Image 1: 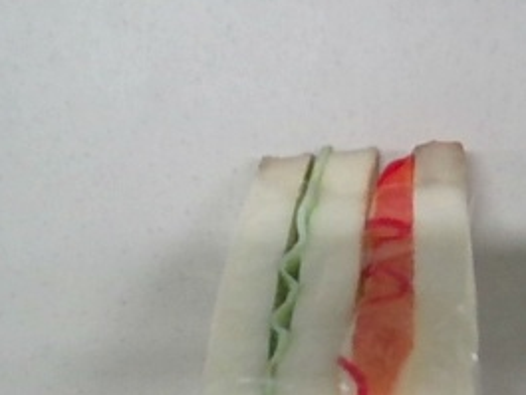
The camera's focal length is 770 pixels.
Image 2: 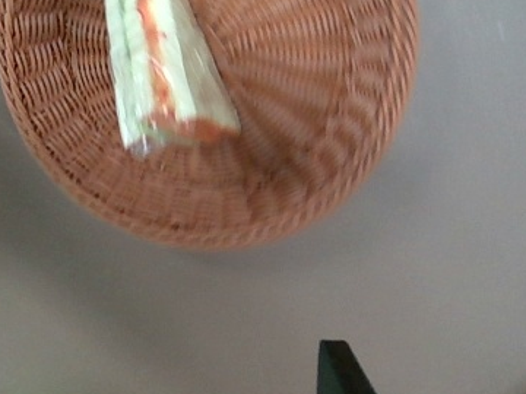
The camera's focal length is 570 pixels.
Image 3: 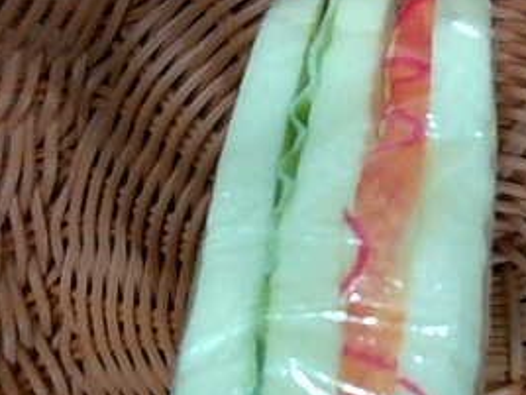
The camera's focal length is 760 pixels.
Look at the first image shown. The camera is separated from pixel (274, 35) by 18 cm.
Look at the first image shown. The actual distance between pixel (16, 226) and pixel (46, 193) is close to 1 cm.
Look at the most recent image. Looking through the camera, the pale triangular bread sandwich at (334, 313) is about 12 cm away.
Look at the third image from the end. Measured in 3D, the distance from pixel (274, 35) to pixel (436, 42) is 4 cm.
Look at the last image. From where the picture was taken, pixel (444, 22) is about 14 cm away.
